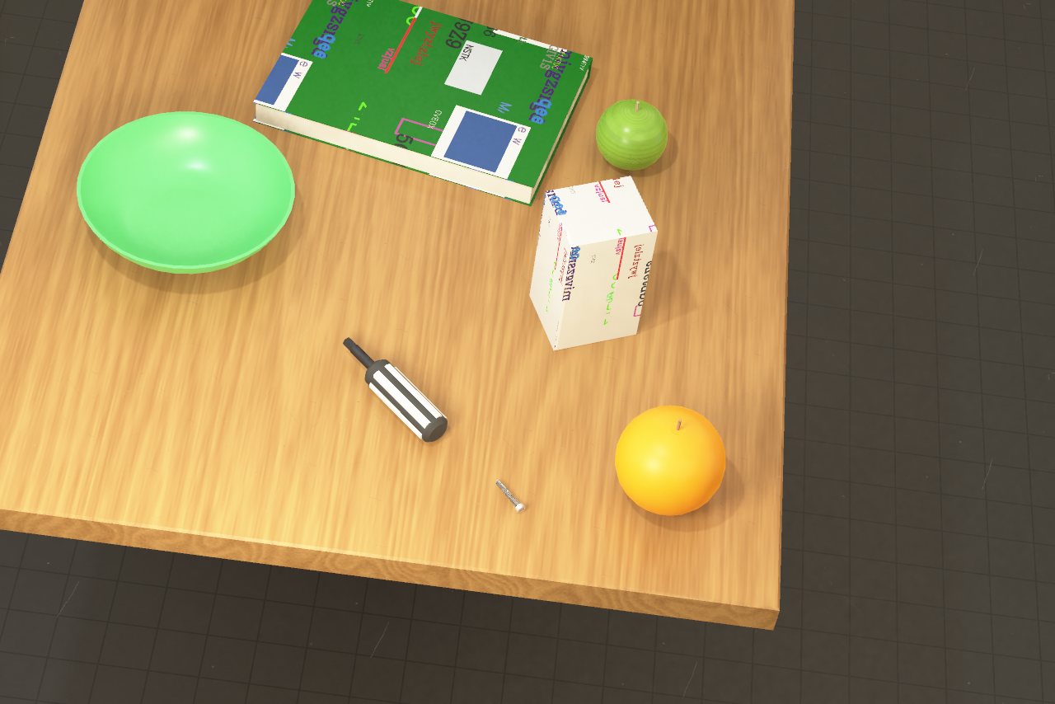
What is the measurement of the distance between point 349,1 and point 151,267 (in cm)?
36.3

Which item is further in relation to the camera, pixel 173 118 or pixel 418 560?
pixel 173 118

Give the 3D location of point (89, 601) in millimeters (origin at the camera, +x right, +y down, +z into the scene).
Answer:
(-459, 261, 2561)

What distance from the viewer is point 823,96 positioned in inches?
124.73

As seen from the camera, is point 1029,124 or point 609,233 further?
point 1029,124

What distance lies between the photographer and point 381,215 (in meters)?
2.01

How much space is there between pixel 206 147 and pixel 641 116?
36.1 cm

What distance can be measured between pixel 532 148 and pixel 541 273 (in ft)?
0.52

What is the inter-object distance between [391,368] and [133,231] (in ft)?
0.84

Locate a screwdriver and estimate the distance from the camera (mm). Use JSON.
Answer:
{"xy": [401, 396], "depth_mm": 1861}

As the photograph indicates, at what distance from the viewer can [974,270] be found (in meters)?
3.00

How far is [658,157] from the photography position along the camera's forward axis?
6.743ft

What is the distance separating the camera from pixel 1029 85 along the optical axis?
322.1 centimetres

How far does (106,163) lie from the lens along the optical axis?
1.98 meters

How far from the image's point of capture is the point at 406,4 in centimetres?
214.4

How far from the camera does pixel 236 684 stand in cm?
251.4

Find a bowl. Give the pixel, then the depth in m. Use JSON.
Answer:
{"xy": [185, 191], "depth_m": 2.001}

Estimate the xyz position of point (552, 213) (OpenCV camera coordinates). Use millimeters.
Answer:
(19, -106, 1871)

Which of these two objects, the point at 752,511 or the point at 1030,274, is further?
the point at 1030,274
